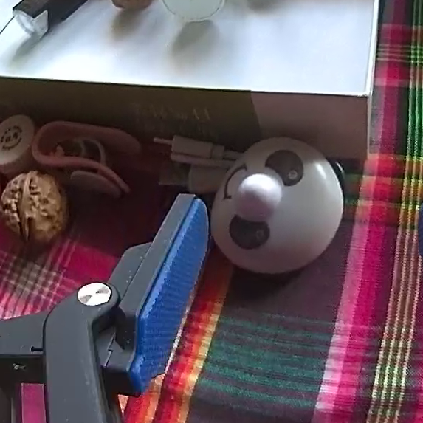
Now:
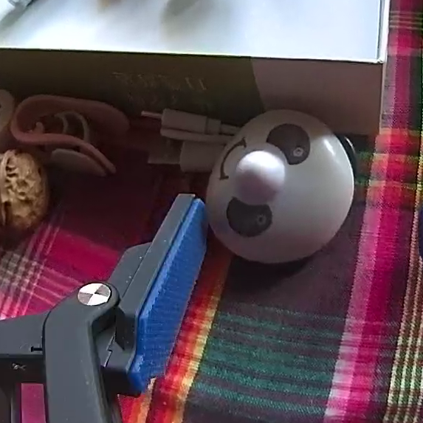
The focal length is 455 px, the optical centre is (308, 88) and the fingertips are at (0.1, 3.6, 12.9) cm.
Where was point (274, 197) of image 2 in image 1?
[272, 215]
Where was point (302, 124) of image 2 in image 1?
[296, 150]
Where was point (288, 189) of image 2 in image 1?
[283, 208]
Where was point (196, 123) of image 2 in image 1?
[202, 149]
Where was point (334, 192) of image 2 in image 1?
[325, 211]
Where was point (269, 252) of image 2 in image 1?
[266, 264]
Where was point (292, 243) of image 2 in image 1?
[287, 256]
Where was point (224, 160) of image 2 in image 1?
[227, 182]
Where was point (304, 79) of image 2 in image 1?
[299, 110]
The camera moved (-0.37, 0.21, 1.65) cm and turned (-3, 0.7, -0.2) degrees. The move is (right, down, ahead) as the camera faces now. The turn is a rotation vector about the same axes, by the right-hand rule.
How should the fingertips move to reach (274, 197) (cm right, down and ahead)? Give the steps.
Same point in image 1: (272, 215)
Lens distortion: small
Without the rotation = (272, 215) rotated by (3, -0.7, 0.2) degrees = (267, 190)
Disparity in x = 267 - 274 = -7 px, too small to triangulate
Depth: about 11.7 cm
Right of the camera = (x - centre x) * depth / focal length = (274 - 308) * 11.7 / 455 = -0.9 cm
Down from the camera = (y - centre y) * depth / focal length = (197 - 88) * 11.7 / 455 = 2.8 cm
Offset = (right, down, depth) - fingertips = (-0.9, 2.8, 11.7) - (0.1, 3.6, 12.9) = (-1.0, -0.8, -1.2) cm
Would closing now pinch that exact spot? maybe
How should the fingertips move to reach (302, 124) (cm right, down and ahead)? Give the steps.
Same point in image 1: (296, 150)
Lens distortion: too large to triangulate
Depth: about 12.8 cm
Right of the camera = (x - centre x) * depth / focal length = (302 - 308) * 12.8 / 455 = -0.2 cm
Down from the camera = (y - centre y) * depth / focal length = (124 - 88) * 12.8 / 455 = 1.0 cm
Offset = (right, down, depth) - fingertips = (-0.2, 1.0, 12.8) - (0.1, 3.6, 12.9) = (-0.3, -2.6, -0.1) cm
Would closing now pinch that exact spot? no
